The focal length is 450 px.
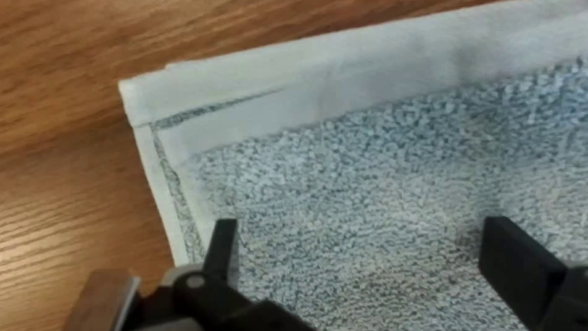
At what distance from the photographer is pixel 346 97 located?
0.168 meters

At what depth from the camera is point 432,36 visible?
158 millimetres

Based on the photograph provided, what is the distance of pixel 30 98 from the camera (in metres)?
0.181

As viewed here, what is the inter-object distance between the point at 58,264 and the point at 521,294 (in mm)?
189

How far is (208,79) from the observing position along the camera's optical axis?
0.557ft

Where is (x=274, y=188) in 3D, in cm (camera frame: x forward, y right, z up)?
(18.1, -0.8, -0.9)

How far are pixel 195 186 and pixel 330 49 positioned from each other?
7.5 centimetres

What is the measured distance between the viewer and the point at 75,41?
0.568 ft

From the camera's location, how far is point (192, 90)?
17.1cm

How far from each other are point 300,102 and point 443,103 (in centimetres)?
5.2

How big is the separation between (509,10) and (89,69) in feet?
0.504

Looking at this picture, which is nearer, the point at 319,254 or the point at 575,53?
the point at 575,53

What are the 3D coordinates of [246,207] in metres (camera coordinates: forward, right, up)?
(0.184, -0.019, -0.017)

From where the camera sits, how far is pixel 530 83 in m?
0.160

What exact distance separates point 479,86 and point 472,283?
0.082 meters

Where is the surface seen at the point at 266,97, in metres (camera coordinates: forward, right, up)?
(0.170, -0.010, 0.025)

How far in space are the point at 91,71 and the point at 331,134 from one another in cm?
9.6

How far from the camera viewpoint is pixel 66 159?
188mm

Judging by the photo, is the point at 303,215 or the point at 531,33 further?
the point at 303,215

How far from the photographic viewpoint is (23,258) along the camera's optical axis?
204 millimetres

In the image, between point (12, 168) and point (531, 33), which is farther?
point (12, 168)
